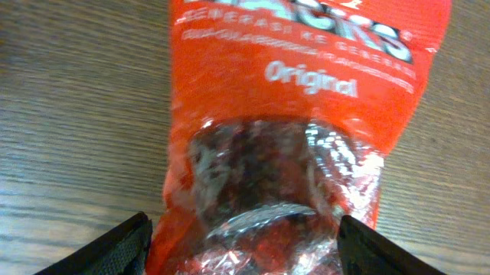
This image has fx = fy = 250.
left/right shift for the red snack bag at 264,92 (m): right by 0.008
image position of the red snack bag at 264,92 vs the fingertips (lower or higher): higher
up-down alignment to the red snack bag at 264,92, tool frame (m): up by 0.048
